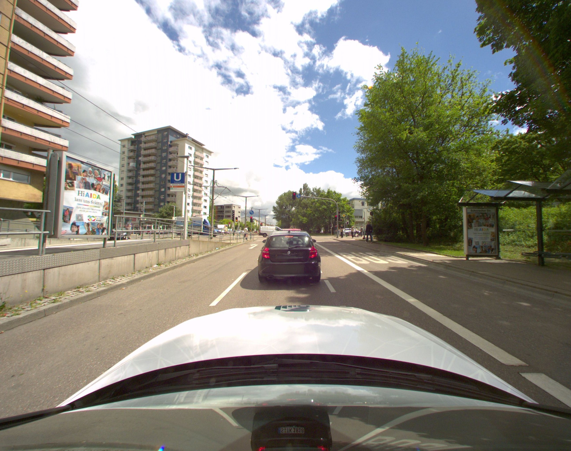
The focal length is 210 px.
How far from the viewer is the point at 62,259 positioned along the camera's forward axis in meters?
4.53

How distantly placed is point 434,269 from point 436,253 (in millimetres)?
4329

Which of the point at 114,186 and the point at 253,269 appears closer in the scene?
the point at 114,186

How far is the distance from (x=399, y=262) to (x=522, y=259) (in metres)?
5.89

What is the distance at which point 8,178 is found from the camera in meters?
21.6

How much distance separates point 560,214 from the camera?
11585 millimetres

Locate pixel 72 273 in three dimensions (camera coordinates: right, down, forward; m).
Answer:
(-4.87, 1.09, 4.79)

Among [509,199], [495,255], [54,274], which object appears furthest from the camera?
[495,255]

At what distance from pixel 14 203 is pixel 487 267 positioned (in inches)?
1475

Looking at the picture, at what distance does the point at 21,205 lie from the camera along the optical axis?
72.9 feet

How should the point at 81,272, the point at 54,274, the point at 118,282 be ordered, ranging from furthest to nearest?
the point at 118,282
the point at 81,272
the point at 54,274

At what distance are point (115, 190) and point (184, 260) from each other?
12.8ft

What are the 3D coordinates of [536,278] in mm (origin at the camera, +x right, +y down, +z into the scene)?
(6286, 1364, 5446)

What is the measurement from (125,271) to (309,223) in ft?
209

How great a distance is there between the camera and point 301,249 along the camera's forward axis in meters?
5.43

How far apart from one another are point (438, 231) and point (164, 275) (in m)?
20.6

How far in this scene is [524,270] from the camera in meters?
6.59

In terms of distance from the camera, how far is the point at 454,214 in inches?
527

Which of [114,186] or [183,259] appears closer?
[114,186]

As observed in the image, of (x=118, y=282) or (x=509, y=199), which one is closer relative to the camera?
(x=118, y=282)

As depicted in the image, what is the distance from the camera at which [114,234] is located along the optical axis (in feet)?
19.8

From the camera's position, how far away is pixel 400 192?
13.9m

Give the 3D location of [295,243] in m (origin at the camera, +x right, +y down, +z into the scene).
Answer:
(0.18, 0.53, 6.06)
